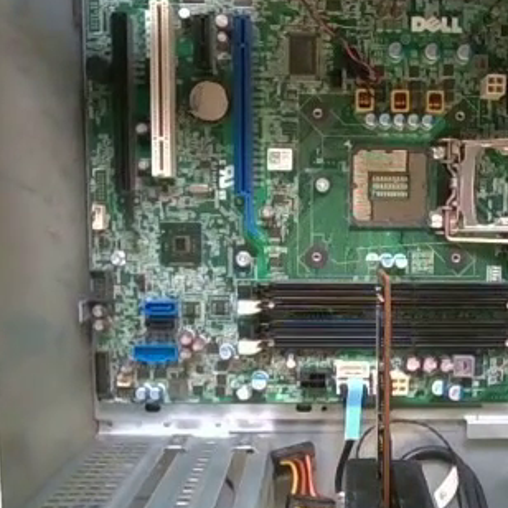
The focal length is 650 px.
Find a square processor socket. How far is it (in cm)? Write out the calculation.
Pixel: (390, 178)
Edge pixels: (390, 149), (390, 226)
Apparent span = 226 - 149 = 77 px
Physical span ≈ 4.0 cm
Distance from the camera = focal length · physical span / apparent span = 650 · 4.0 / 77 = 33.8 cm
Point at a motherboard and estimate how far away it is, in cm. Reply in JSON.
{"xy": [272, 106], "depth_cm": 33.8}
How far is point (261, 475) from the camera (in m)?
0.31
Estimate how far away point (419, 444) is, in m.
0.38
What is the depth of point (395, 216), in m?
0.34
